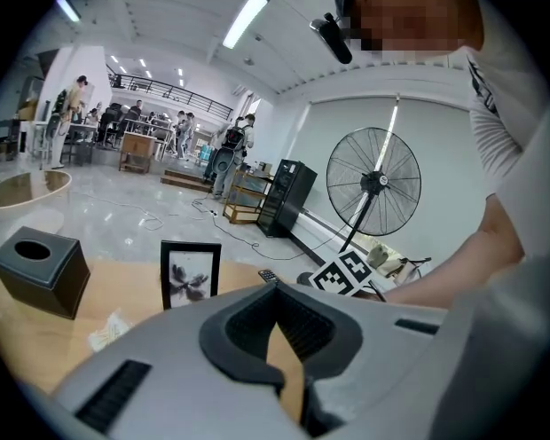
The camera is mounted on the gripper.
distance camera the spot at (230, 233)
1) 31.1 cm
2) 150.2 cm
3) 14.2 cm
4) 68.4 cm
2) 150.2 cm
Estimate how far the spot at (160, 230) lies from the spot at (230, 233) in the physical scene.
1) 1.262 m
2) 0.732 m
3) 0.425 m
2) 0.732 m
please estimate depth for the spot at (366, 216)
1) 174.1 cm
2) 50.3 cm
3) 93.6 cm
3) 93.6 cm
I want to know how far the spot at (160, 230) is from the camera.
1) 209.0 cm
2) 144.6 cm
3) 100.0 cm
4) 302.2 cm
3) 100.0 cm
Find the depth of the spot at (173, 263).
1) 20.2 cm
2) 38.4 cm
1) 20.2 cm
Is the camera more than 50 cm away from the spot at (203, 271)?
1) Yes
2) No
2) No
